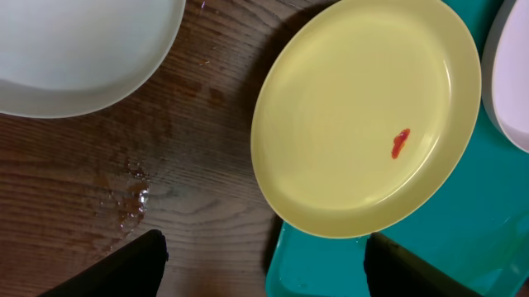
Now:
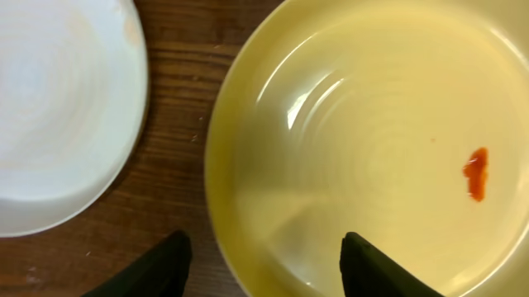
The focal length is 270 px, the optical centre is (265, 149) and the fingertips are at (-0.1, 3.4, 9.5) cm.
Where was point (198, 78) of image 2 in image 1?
[219, 13]
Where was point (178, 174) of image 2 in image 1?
[186, 91]
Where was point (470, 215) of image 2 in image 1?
[387, 166]
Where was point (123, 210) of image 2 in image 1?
[131, 112]
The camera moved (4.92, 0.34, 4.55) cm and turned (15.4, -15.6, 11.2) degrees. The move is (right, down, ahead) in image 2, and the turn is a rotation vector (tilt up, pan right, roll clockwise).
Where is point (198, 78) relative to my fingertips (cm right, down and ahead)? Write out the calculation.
Same point in image 1: (219, 13)
Lens distortion: small
Corrected for the turn = (219, 13) rotated by (-15.4, 15.6, -11.2) degrees = (278, 100)
Parallax in x = 278 − 198 = 80 px
Pixels from centre = 278 − 265 = 13 px
Depth = (focal length × move right − pixels from centre × move ahead) ÷ parallax = (270 × 4.92 − 13 × 4.55) ÷ 80 = (1328.4 − 59.15) ÷ 80 = 1269.25 ÷ 80 = 15.9 cm
Right of the camera = (x − centre x) × depth ÷ focal length = (198 − 265) × 15.9 ÷ 270 = -3.9 cm
Down from the camera = (y − centre y) × depth ÷ focal length = (78 − 149) × 15.9 ÷ 270 = -4.2 cm
Offset = (right, down, depth) − fingertips = (-3.9, -4.2, 15.9) − (-0.1, 3.4, 9.5) = (-3.8, -7.6, 6.4) cm
Between the fingers? no
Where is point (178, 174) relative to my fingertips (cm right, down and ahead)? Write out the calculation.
Same point in image 1: (186, 91)
Lens distortion: small
Corrected for the turn = (186, 91) rotated by (-15.4, 15.6, -11.2) degrees = (260, 174)
Parallax in x = 260 − 178 = 82 px
Pixels from centre = 260 − 265 = -5 px
Depth = (focal length × move right − pixels from centre × move ahead) ÷ parallax = (270 × 4.92 − (-5) × 4.55) ÷ 82 = (1328.4 − (-22.75)) ÷ 82 = 1351.15 ÷ 82 = 16.5 cm
Right of the camera = (x − centre x) × depth ÷ focal length = (178 − 265) × 16.5 ÷ 270 = -5.3 cm
Down from the camera = (y − centre y) × depth ÷ focal length = (174 − 149) × 16.5 ÷ 270 = 1.5 cm
Offset = (right, down, depth) − fingertips = (-5.3, 1.5, 16.5) − (-0.1, 3.4, 9.5) = (-5.2, -1.9, 7.0) cm
Between the fingers? no
